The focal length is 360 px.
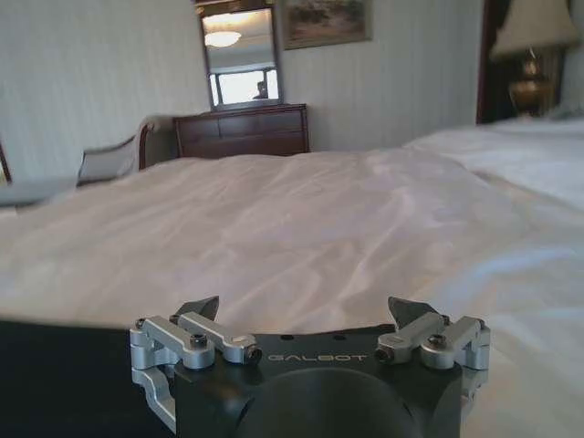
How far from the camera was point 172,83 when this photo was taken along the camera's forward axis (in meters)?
3.441

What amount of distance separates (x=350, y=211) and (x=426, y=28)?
3237 millimetres

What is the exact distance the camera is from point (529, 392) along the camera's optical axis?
219 millimetres

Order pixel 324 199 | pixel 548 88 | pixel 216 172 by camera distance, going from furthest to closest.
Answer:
1. pixel 548 88
2. pixel 216 172
3. pixel 324 199

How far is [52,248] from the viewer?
1.798ft

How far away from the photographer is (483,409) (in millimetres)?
213

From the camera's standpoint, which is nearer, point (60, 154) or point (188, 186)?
point (188, 186)

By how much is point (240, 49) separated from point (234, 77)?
0.803 ft

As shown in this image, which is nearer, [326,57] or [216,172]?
[216,172]

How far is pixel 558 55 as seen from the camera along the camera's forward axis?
2.087m

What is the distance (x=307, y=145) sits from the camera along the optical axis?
306.1cm

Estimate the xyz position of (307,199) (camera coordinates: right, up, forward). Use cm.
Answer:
(3.7, 4.5, 69.3)

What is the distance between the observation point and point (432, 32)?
3.141 meters

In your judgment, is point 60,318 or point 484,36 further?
point 484,36

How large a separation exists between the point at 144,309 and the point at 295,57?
3360 mm

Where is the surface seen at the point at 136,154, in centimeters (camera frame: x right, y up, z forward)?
(-124.2, 55.8, 292.7)

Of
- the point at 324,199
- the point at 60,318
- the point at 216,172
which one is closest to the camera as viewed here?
the point at 60,318

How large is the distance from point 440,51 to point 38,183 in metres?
3.958

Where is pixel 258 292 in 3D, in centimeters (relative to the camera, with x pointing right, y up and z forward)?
(-3.0, -7.2, 36.8)

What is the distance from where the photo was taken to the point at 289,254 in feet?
1.503

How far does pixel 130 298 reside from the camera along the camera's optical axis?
37.0 cm

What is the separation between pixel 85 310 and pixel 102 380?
13.3cm

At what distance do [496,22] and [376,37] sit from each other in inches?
38.30
